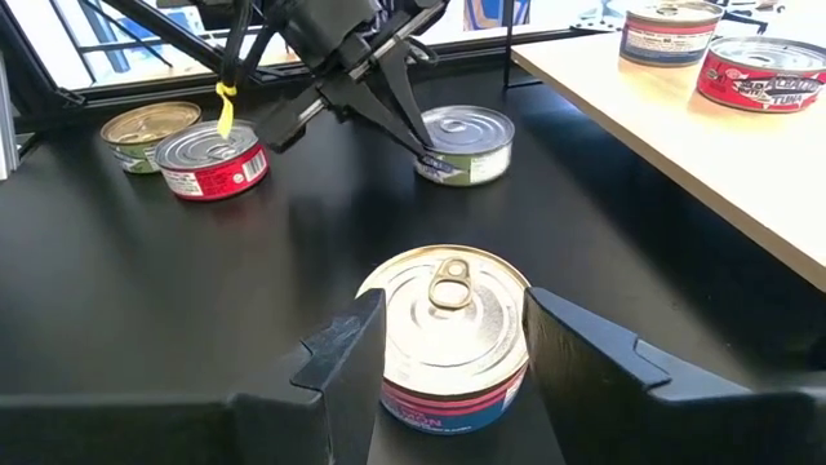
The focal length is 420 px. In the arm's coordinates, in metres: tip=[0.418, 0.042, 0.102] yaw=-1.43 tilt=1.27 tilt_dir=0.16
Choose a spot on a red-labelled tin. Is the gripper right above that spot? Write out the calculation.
Red-labelled tin: pixel (762, 72)
Going straight down, the gripper lands: below the image
Gap right in the image: about 0.235 m
Gap up in the image: about 0.238 m
Image right, in the arm's axes = (cos(yaw), sin(yaw)) = (cos(-1.43), sin(-1.43)) = (0.140, -0.990)
Image up, in the arm's axes = (-sin(yaw), cos(yaw)) = (0.990, 0.140)
Move = gap right * image right + gap up * image up = 0.235 * (0.140, -0.990) + 0.238 * (0.990, 0.140) = (0.269, -0.199) m
Goal = tip + move = (0.418, 0.042) + (0.269, -0.199) = (0.687, -0.157) m
Length of the move = sqrt(0.269^2 + (-0.199)^2) = 0.335 m
Lined up (within 0.02 m)? 0.335 >= 0.02, so no
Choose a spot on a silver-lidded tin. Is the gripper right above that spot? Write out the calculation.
Silver-lidded tin: pixel (471, 131)
Going straight down, the gripper lands: below the image
Gap right in the image: about 0.025 m
Gap up in the image: about 0.256 m
Image right, in the arm's axes = (cos(yaw), sin(yaw)) = (cos(-1.43), sin(-1.43)) = (0.140, -0.990)
Image up, in the arm's axes = (-sin(yaw), cos(yaw)) = (0.990, 0.140)
Move = gap right * image right + gap up * image up = 0.025 * (0.140, -0.990) + 0.256 * (0.990, 0.140) = (0.257, 0.011) m
Goal = tip + move = (0.418, 0.042) + (0.257, 0.011) = (0.675, 0.053) m
Length of the move = sqrt(0.257^2 + 0.011^2) = 0.257 m
Lined up (within 0.02 m)? 0.257 >= 0.02, so no
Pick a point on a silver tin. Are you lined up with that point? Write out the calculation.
Silver tin: pixel (194, 150)
Going straight down, the gripper lands: below the image
Gap right in the image: about -0.199 m
Gap up in the image: about 0.232 m
Image right, in the arm's axes = (cos(yaw), sin(yaw)) = (cos(-1.43), sin(-1.43)) = (0.140, -0.990)
Image up, in the arm's axes = (-sin(yaw), cos(yaw)) = (0.990, 0.140)
Move = gap right * image right + gap up * image up = -0.199 * (0.140, -0.990) + 0.232 * (0.990, 0.140) = (0.202, 0.229) m
Goal = tip + move = (0.418, 0.042) + (0.202, 0.229) = (0.620, 0.271) m
Length of the move = sqrt(0.202^2 + 0.229^2) = 0.305 m
Lined up (within 0.02 m)? 0.305 >= 0.02, so no
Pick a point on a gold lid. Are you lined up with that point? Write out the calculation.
Gold lid: pixel (145, 124)
Going straight down, the gripper lands: below the image
Gap right in the image: about -0.268 m
Gap up in the image: about 0.287 m
Image right, in the arm's axes = (cos(yaw), sin(yaw)) = (cos(-1.43), sin(-1.43)) = (0.140, -0.990)
Image up, in the arm's axes = (-sin(yaw), cos(yaw)) = (0.990, 0.140)
Move = gap right * image right + gap up * image up = -0.268 * (0.140, -0.990) + 0.287 * (0.990, 0.140) = (0.247, 0.305) m
Goal = tip + move = (0.418, 0.042) + (0.247, 0.305) = (0.665, 0.347) m
Length of the move = sqrt(0.247^2 + 0.305^2) = 0.392 m
Lined up (within 0.02 m)? 0.392 >= 0.02, so no
